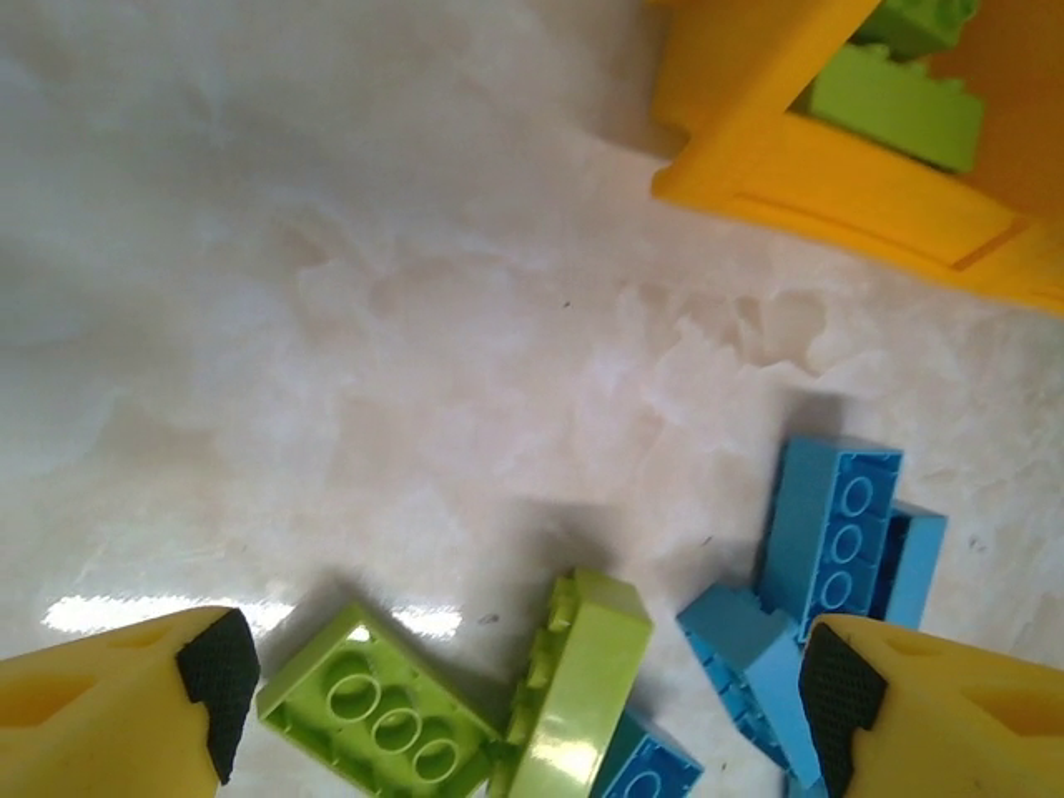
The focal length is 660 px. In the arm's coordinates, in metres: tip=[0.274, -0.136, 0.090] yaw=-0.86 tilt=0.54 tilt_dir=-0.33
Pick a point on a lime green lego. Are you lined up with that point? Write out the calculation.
Lime green lego: at (589, 649)
Where the gripper would land: (380, 487)
Offset right in the picture: about 0.043 m
Offset up in the picture: about -0.039 m
Picture right, in the arm's axes = (cos(yaw), sin(yaw)) = (cos(-0.86), sin(-0.86)) = (0.652, -0.758)
Picture up, in the arm's axes = (-sin(yaw), cos(yaw)) = (0.758, 0.652)
Move = offset right * picture right + offset up * picture up = 0.043 * (0.652, -0.758) + (-0.039) * (0.758, 0.652) = (-0.002, -0.058) m
Goal = tip + move = (0.274, -0.136) + (-0.002, -0.058) = (0.272, -0.194) m
Length of the move = sqrt((-0.002)^2 + (-0.058)^2) = 0.058 m
Lined up (within 0.02 m)? 0.058 >= 0.02, so no
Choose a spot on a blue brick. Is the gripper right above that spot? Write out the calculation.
Blue brick: at (918, 531)
Where the gripper would land: (380, 487)
Offset right in the picture: about 0.165 m
Offset up in the picture: about -0.030 m
Picture right, in the arm's axes = (cos(yaw), sin(yaw)) = (cos(-0.86), sin(-0.86)) = (0.652, -0.758)
Picture up, in the arm's axes = (-sin(yaw), cos(yaw)) = (0.758, 0.652)
Move = offset right * picture right + offset up * picture up = 0.165 * (0.652, -0.758) + (-0.030) * (0.758, 0.652) = (0.085, -0.145) m
Goal = tip + move = (0.274, -0.136) + (0.085, -0.145) = (0.359, -0.281) m
Length of the move = sqrt(0.085^2 + (-0.145)^2) = 0.168 m
Lined up (within 0.02 m)? 0.168 >= 0.02, so no
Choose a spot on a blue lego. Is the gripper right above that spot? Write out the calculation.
Blue lego: at (837, 482)
Where the gripper would land: (380, 487)
Offset right in the picture: about 0.143 m
Offset up in the picture: about -0.013 m
Picture right, in the arm's axes = (cos(yaw), sin(yaw)) = (cos(-0.86), sin(-0.86)) = (0.652, -0.758)
Picture up, in the arm's axes = (-sin(yaw), cos(yaw)) = (0.758, 0.652)
Move = offset right * picture right + offset up * picture up = 0.143 * (0.652, -0.758) + (-0.013) * (0.758, 0.652) = (0.083, -0.117) m
Goal = tip + move = (0.274, -0.136) + (0.083, -0.117) = (0.357, -0.253) m
Length of the move = sqrt(0.083^2 + (-0.117)^2) = 0.143 m
Lined up (within 0.02 m)? 0.143 >= 0.02, so no
